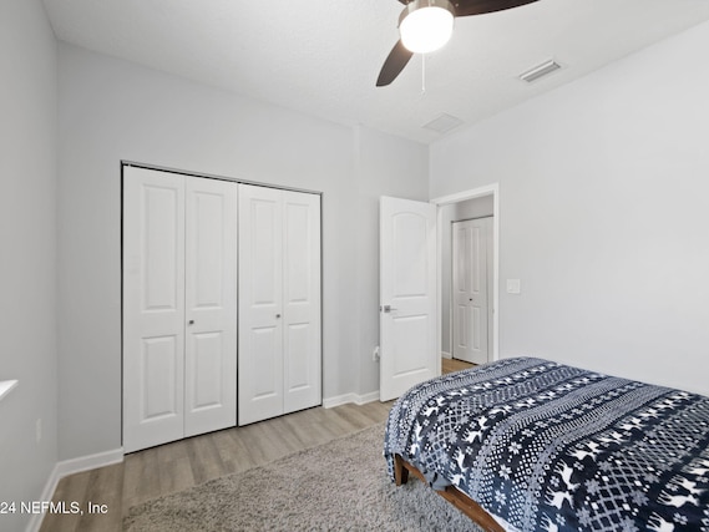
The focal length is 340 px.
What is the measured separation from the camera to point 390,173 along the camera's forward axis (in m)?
3.59

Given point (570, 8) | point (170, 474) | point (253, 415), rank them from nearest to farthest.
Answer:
1. point (570, 8)
2. point (170, 474)
3. point (253, 415)

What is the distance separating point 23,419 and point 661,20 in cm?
398

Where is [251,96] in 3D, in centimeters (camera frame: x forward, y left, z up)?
(289, 87, 144)

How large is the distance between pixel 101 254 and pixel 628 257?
358 cm

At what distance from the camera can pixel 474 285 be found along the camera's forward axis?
4581 millimetres

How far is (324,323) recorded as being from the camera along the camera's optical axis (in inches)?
129

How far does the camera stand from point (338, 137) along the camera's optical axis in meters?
3.37

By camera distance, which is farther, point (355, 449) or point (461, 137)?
point (461, 137)

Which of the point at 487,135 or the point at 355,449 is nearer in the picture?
the point at 355,449

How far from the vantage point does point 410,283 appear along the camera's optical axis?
350 cm

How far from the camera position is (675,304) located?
6.59 feet

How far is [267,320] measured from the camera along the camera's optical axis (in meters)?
2.98

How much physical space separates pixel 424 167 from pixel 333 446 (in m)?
2.98

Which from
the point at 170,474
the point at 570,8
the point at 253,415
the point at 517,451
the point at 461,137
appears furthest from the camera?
the point at 461,137

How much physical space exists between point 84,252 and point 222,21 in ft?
5.57

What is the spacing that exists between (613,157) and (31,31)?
355 centimetres

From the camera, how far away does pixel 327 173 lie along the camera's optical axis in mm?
3299

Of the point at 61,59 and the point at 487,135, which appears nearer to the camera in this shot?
the point at 61,59

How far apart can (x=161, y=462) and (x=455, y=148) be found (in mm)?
3707

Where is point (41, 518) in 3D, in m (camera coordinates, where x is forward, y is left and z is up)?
(1.80, 1.60, -1.30)

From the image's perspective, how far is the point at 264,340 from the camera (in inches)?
117

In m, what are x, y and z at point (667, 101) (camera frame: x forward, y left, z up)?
(2.05, -2.00, 1.05)
